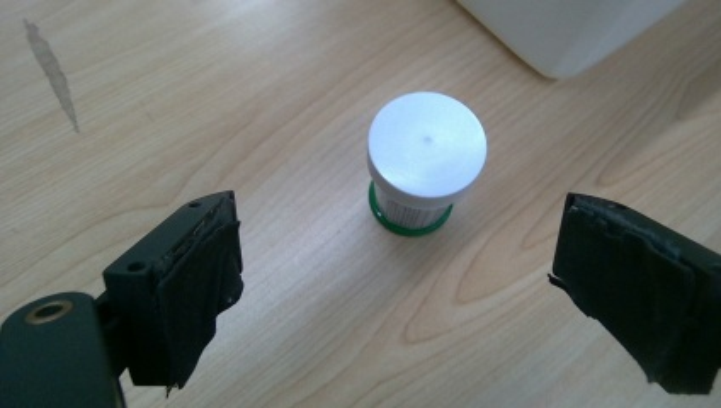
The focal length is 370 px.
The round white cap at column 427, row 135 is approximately 3.9 cm in width.
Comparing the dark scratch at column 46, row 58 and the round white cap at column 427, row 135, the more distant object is the dark scratch.
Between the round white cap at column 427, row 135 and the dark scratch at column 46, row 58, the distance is 22.7 cm.
